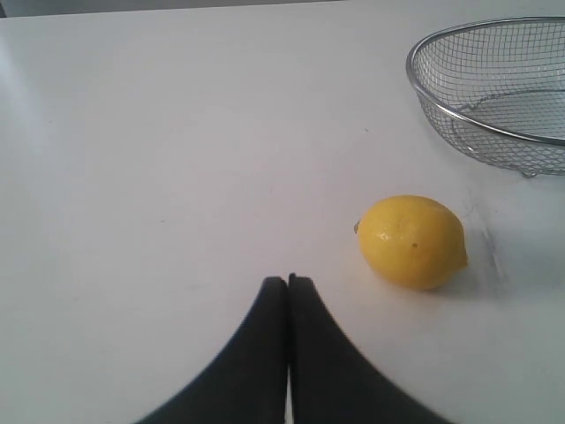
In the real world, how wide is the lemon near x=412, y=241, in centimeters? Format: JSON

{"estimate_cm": 5.7}

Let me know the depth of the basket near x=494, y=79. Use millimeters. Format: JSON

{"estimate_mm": 441}

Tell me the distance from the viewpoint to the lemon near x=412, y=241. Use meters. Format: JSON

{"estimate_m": 0.236}

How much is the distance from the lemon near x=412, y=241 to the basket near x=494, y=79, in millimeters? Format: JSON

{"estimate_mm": 287}

